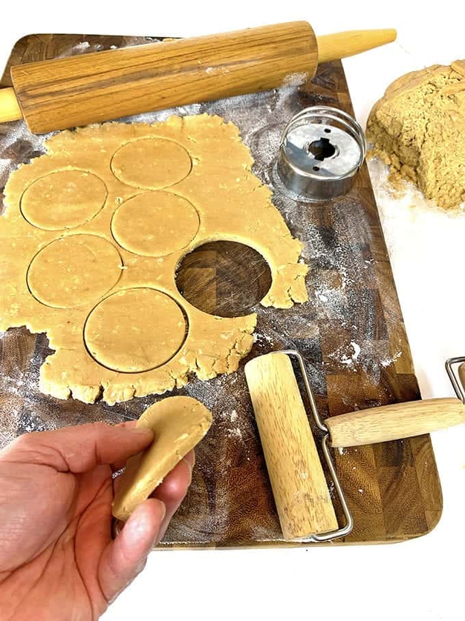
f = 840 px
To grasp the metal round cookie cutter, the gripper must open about 2.5in.
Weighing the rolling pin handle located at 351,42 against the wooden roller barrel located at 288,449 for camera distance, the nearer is the wooden roller barrel.
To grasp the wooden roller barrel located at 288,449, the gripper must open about 1.2in.
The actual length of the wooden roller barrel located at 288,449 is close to 4.3in.
